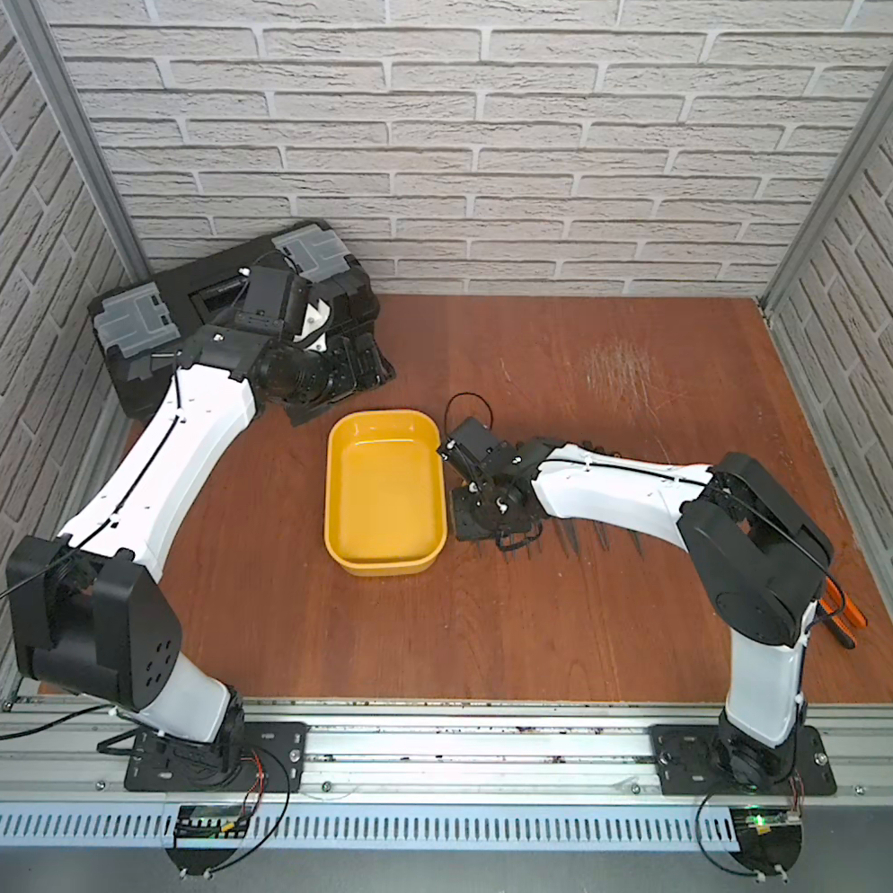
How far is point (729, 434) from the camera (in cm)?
105.0
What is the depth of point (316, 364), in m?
0.710
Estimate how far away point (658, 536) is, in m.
0.565
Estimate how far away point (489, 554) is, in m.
0.917
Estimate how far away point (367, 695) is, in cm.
80.4
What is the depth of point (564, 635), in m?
0.850
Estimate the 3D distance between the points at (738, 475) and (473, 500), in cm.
35.8
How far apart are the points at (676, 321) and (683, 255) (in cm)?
12.2
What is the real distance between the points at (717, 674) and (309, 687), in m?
0.514
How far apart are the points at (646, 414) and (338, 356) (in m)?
0.573
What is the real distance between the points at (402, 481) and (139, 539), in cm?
55.9
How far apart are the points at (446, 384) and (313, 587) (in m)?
0.395
